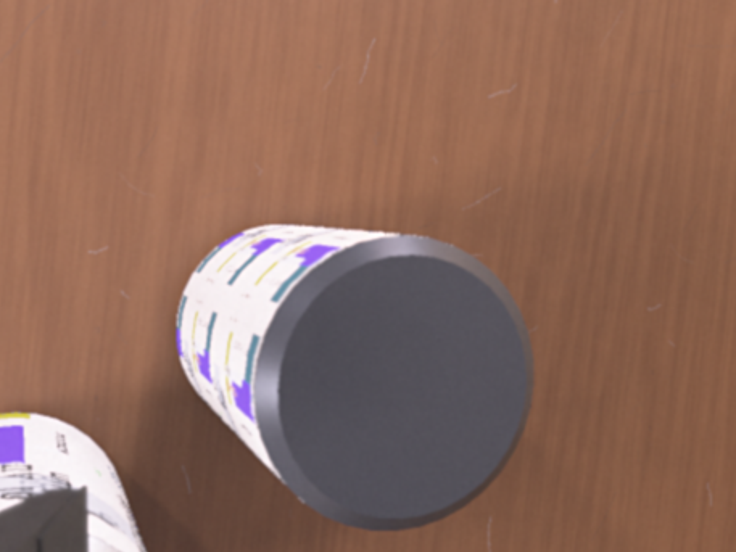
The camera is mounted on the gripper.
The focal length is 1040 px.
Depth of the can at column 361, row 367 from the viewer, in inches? 8.8
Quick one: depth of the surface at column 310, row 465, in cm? 22.2
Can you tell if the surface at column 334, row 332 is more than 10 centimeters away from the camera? Yes
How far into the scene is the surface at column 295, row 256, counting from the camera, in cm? 24.5
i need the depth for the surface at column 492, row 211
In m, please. 0.365
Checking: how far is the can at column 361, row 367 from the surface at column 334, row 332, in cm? 1.0
